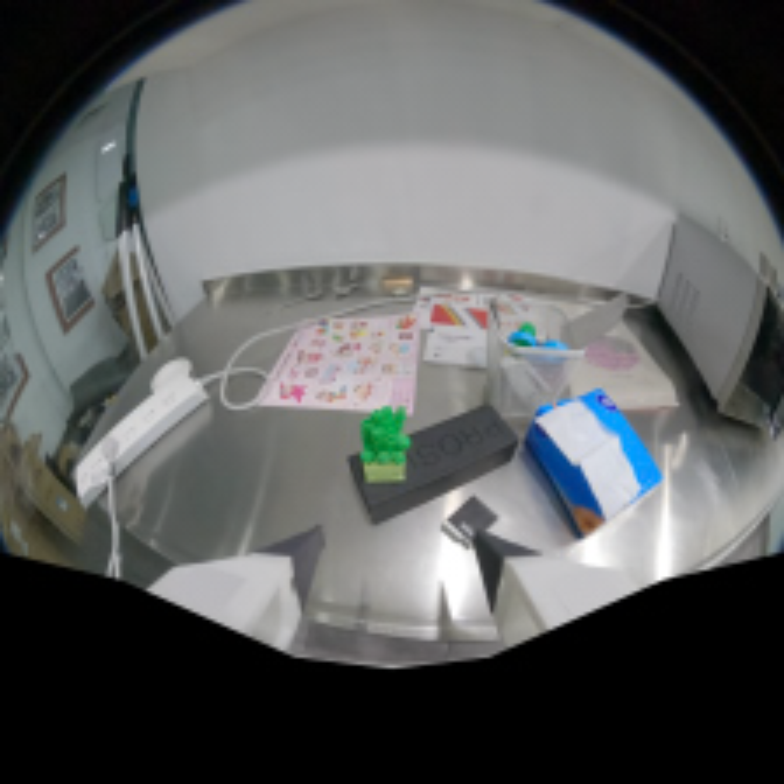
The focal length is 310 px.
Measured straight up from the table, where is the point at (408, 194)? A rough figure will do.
Measured up from the table, the point at (408, 194) is at 19 centimetres.
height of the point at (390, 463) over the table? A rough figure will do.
Relative to the table, the height of the point at (390, 463) is 6 centimetres.
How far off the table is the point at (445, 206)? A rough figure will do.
The point at (445, 206) is 16 centimetres above the table.
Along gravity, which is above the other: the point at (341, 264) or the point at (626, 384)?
Of the point at (341, 264) and the point at (626, 384), the point at (341, 264) is higher.
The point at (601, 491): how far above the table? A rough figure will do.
Relative to the table, the height of the point at (601, 491) is 6 centimetres.
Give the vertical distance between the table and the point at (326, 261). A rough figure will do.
Relative to the table, the height of the point at (326, 261) is 5 centimetres.
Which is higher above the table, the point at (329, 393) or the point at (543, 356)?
Of the point at (329, 393) and the point at (543, 356), the point at (543, 356) is higher.
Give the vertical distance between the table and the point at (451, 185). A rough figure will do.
The point at (451, 185) is 21 centimetres above the table.
